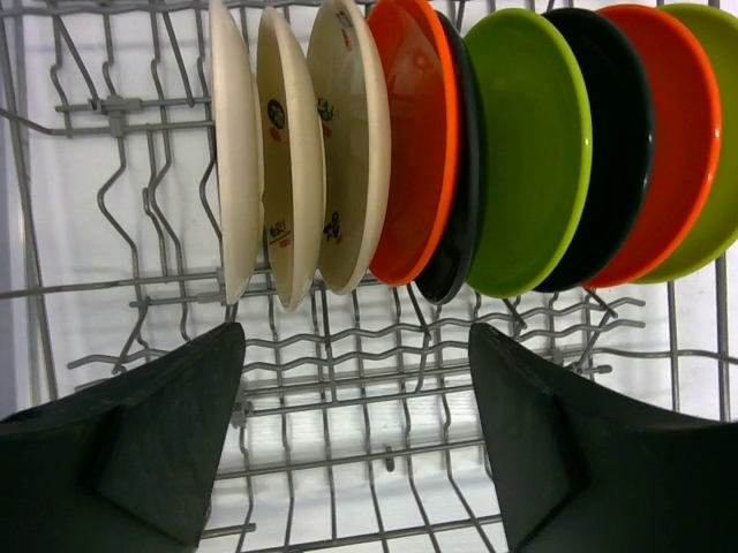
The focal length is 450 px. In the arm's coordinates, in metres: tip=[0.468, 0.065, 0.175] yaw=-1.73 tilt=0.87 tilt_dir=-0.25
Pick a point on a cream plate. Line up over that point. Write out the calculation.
Cream plate: at (234, 92)
Spot straight below the gripper: (340, 300)
Offset right in the image ~ -0.043 m
Offset up in the image ~ 0.087 m
Image right, in the arm's axes = (cos(yaw), sin(yaw)) = (cos(-1.73), sin(-1.73)) = (-0.159, -0.987)
Image up, in the arm's axes = (-sin(yaw), cos(yaw)) = (0.987, -0.159)
Move = offset right * image right + offset up * image up = -0.043 * (-0.159, -0.987) + 0.087 * (0.987, -0.159) = (0.093, 0.029) m
Goal = tip + move = (0.468, 0.065) + (0.093, 0.029) = (0.561, 0.094) m
Distance to move = sqrt(0.093**2 + 0.029**2) = 0.097 m
Lined up before the move (within 0.02 m)? 0.097 >= 0.02, so no
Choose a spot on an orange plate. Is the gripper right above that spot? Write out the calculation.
Orange plate: at (406, 28)
Spot straight below the gripper: (340, 300)
Offset right in the image ~ 0.028 m
Offset up in the image ~ 0.131 m
Image right, in the arm's axes = (cos(yaw), sin(yaw)) = (cos(-1.73), sin(-1.73)) = (-0.159, -0.987)
Image up, in the arm's axes = (-sin(yaw), cos(yaw)) = (0.987, -0.159)
Move = offset right * image right + offset up * image up = 0.028 * (-0.159, -0.987) + 0.131 * (0.987, -0.159) = (0.125, -0.048) m
Goal = tip + move = (0.468, 0.065) + (0.125, -0.048) = (0.593, 0.017) m
Distance to move = sqrt(0.125**2 + (-0.048)**2) = 0.134 m
Lined up (within 0.02 m)? 0.134 >= 0.02, so no
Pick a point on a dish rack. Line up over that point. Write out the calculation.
Dish rack: at (354, 448)
Spot straight below the gripper: (340, 300)
Offset right in the image ~ 0.010 m
Offset up in the image ~ -0.107 m
Image right, in the arm's axes = (cos(yaw), sin(yaw)) = (cos(-1.73), sin(-1.73)) = (-0.159, -0.987)
Image up, in the arm's axes = (-sin(yaw), cos(yaw)) = (0.987, -0.159)
Move = offset right * image right + offset up * image up = 0.010 * (-0.159, -0.987) + (-0.107) * (0.987, -0.159) = (-0.107, 0.007) m
Goal = tip + move = (0.468, 0.065) + (-0.107, 0.007) = (0.361, 0.072) m
Distance to move = sqrt((-0.107)**2 + 0.007**2) = 0.107 m
Lined up before the move (within 0.02 m)? 0.107 >= 0.02, so no
